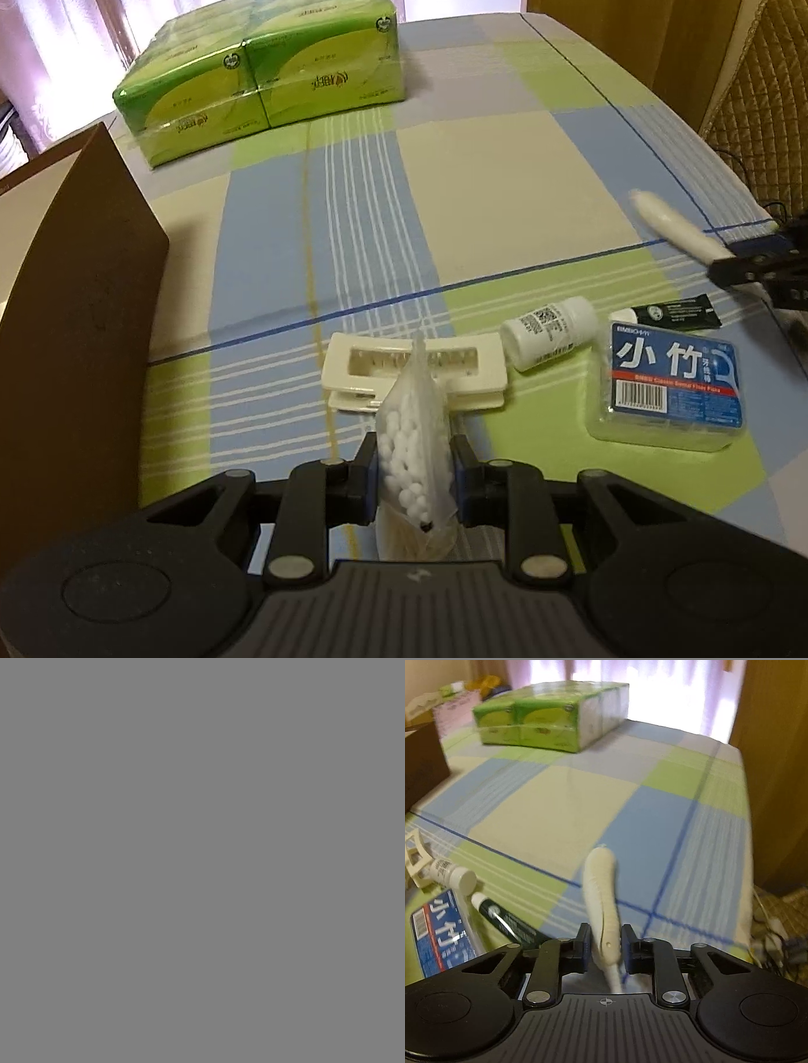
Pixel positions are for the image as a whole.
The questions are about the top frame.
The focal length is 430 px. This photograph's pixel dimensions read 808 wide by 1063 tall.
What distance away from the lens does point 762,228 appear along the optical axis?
0.265m

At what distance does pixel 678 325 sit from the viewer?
217mm

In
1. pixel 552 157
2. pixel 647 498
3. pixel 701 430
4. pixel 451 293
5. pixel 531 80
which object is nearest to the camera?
pixel 647 498

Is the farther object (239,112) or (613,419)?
(239,112)

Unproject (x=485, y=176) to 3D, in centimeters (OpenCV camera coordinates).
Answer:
(6.1, -11.4, 30.7)

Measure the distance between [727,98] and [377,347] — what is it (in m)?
0.878

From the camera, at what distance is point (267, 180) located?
0.328 m

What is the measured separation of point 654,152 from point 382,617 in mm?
401

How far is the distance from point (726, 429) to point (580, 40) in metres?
0.527

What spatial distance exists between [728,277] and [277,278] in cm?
29.1

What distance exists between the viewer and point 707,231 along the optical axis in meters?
0.267

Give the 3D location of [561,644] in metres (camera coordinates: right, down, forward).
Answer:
(0.020, 0.041, 0.043)

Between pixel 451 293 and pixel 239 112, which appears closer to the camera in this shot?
pixel 451 293

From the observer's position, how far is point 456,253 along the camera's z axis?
0.271m

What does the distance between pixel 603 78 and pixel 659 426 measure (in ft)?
1.327

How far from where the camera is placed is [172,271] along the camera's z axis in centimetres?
28.9

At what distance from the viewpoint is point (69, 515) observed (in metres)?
0.140

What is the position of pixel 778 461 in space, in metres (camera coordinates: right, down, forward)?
(0.218, 0.076, 0.173)

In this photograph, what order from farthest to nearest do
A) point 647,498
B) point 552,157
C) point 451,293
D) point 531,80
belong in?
1. point 531,80
2. point 552,157
3. point 451,293
4. point 647,498

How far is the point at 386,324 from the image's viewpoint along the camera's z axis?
0.248 meters

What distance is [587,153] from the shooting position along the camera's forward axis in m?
0.317

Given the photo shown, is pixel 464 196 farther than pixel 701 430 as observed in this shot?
Yes

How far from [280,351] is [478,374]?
11.7 cm
